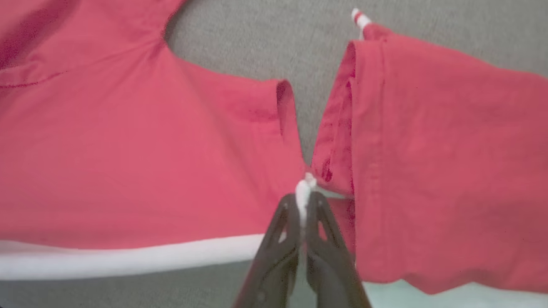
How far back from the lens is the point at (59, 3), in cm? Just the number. 25.7
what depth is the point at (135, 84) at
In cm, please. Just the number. 23.7
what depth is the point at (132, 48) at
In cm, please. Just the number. 24.8
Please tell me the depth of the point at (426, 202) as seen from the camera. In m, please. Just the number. 0.183
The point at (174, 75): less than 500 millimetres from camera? Yes.
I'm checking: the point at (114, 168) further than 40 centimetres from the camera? No.
